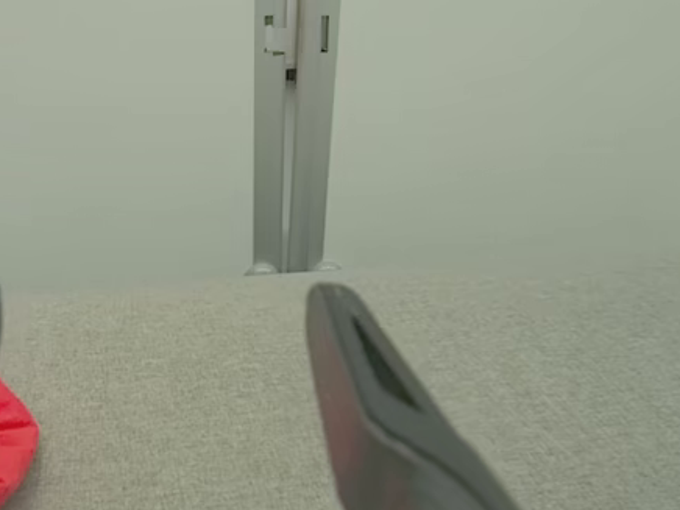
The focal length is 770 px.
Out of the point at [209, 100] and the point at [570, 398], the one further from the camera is the point at [209, 100].
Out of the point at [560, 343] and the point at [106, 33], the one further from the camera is the point at [106, 33].
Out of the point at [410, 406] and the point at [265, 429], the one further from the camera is the point at [265, 429].
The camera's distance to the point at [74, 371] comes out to 0.384 m.
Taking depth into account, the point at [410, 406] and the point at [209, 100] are 0.710 m apart.
